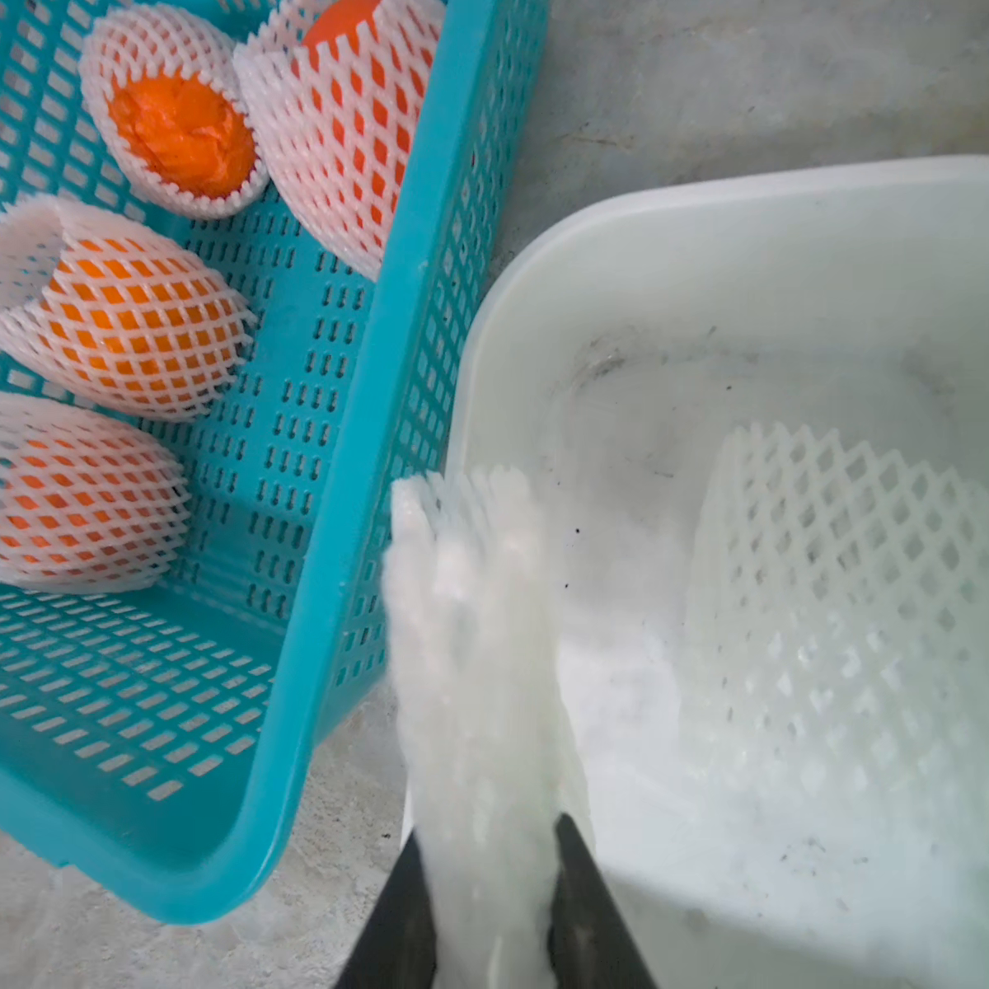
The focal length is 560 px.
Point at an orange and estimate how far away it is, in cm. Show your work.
Position in the image: (183, 128)
Edges: (152, 167), (219, 94)
Size in pixels = √((219 − 152)² + (167 − 94)²) = 99 px
True size ≈ 4.1 cm
Distance = focal length × true size / size in pixels = 560 × 4.1 / 99 = 23.2 cm
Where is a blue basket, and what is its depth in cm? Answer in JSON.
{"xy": [122, 723], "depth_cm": 18.3}
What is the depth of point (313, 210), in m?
0.20
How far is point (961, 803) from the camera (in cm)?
16.1
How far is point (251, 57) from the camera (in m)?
0.17
